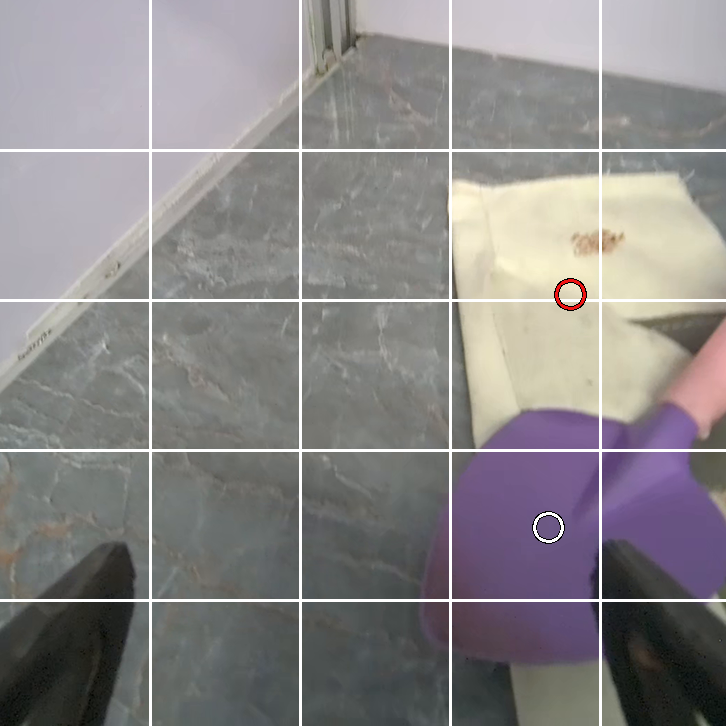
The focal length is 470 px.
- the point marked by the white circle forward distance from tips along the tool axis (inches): 1.5
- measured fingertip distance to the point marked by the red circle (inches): 6.5
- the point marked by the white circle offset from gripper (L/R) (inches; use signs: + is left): -2.4
